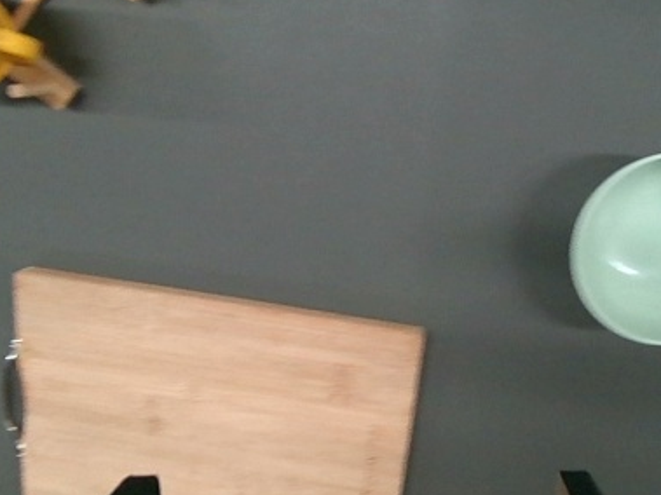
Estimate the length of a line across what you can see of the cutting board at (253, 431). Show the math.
True span: about 33.0 cm
Endpoints: (22, 395), (407, 455)
Span in the image = sqrt((407 - 22)^2 + (455 - 395)^2) = 390 px
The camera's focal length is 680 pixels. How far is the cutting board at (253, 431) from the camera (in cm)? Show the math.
Distance from the camera = focal length * true span / span in the image = 680 * 33.0 / 390 = 57.5 cm
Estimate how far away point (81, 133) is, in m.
0.518
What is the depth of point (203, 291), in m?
0.543
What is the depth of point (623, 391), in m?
0.537
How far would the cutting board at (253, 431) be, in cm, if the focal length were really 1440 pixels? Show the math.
Distance from the camera = focal length * true span / span in the image = 1440 * 33.0 / 390 = 121.8 cm
